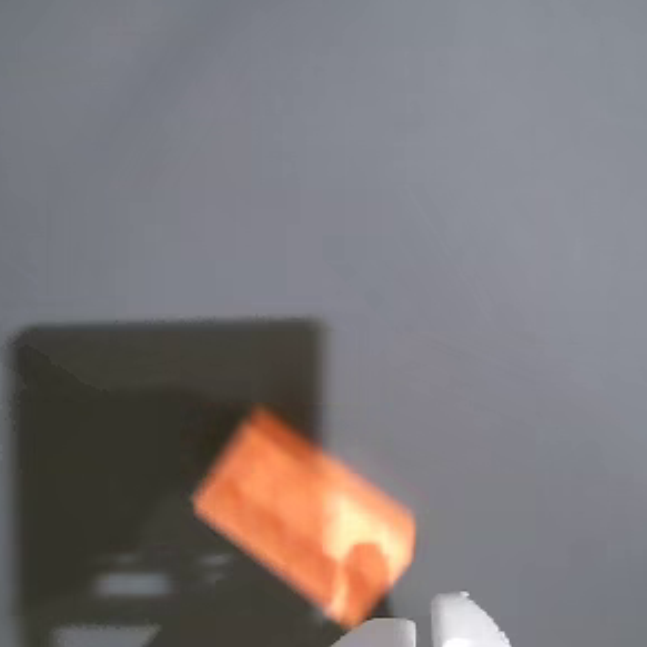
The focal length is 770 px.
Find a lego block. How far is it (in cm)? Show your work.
Position in the image: (307, 516)
Edges: (220, 455), (394, 582)
Size in pixels = √((394 − 220)² + (582 − 455)²) = 215 px
Actual size ≈ 3.7 cm
Depth = focal length × actual size ÷ size in pixels = 770 × 3.7 ÷ 215 = 13.3 cm
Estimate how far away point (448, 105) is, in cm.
12.6
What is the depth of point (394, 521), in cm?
13.1
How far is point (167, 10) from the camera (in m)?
0.130
